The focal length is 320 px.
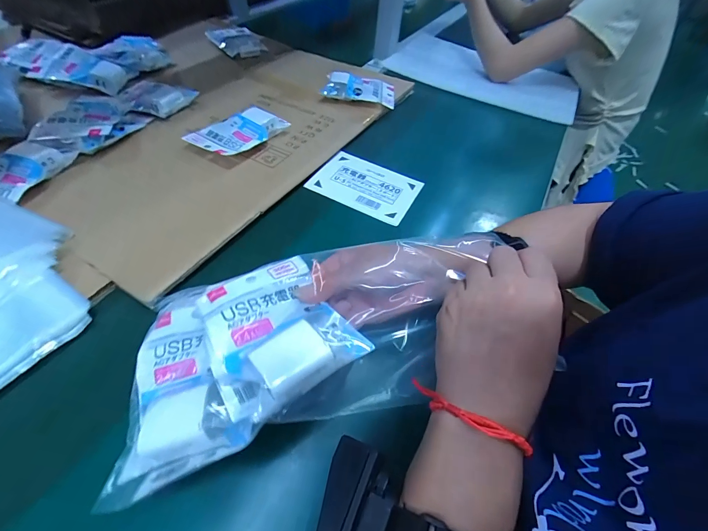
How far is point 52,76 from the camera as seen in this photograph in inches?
21.17

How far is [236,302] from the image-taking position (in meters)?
0.256

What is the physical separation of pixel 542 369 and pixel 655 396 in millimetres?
61

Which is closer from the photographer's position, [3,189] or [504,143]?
[3,189]

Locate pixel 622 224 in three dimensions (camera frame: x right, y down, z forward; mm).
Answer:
(248, -37, 299)

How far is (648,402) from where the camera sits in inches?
7.20

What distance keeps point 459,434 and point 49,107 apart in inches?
29.95

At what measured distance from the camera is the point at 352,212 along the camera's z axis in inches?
17.75

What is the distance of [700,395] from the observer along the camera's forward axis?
16.5cm

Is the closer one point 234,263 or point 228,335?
point 228,335

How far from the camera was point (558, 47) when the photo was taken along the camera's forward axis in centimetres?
66.7

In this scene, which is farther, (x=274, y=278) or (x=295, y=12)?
(x=295, y=12)

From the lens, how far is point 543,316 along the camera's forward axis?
0.189m

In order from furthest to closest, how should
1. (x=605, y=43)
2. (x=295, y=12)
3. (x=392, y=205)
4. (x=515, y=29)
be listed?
(x=295, y=12) > (x=515, y=29) > (x=605, y=43) > (x=392, y=205)

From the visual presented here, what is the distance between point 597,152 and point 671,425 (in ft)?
2.865

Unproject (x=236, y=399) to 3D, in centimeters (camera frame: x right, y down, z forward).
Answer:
(-7.9, 9.1, 21.9)

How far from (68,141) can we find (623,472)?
657mm

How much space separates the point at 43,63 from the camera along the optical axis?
21.51 inches

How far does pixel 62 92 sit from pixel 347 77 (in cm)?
49.0

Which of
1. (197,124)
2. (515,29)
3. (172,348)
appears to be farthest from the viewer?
(515,29)

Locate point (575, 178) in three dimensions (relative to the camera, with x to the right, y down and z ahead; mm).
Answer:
(588, -231, 861)

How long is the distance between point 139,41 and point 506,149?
0.775 meters

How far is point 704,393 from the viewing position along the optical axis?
0.164 m
